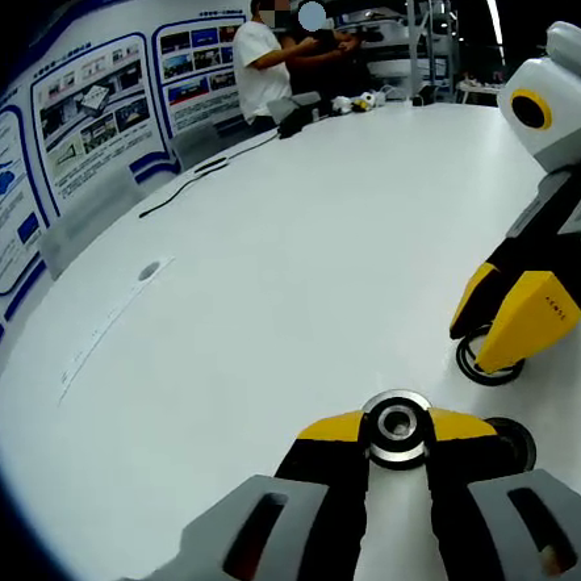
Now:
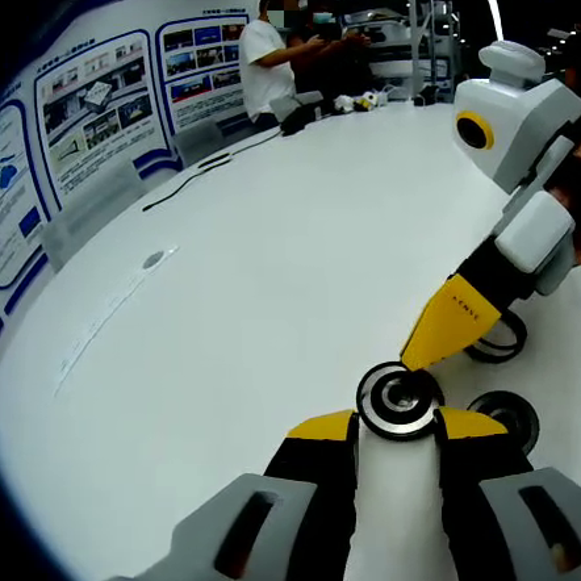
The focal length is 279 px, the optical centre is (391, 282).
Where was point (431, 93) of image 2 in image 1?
[430, 93]
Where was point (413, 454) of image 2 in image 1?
[409, 481]
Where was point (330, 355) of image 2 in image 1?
[326, 376]
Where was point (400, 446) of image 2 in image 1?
[396, 474]
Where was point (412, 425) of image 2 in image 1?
[407, 453]
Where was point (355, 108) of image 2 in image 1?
[353, 109]
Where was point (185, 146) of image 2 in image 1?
[183, 149]
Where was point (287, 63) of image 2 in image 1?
[282, 64]
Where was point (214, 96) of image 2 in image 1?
[212, 98]
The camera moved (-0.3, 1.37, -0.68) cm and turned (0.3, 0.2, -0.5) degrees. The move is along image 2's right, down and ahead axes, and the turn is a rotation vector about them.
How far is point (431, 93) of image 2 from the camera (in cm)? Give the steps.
Same point in image 1: (430, 93)
Lens distortion: too large to triangulate
Estimated depth ≈ 119.4 cm
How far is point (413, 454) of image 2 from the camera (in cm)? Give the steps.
Same point in image 1: (409, 481)
Lens distortion: too large to triangulate
Estimated depth ≈ 12.9 cm
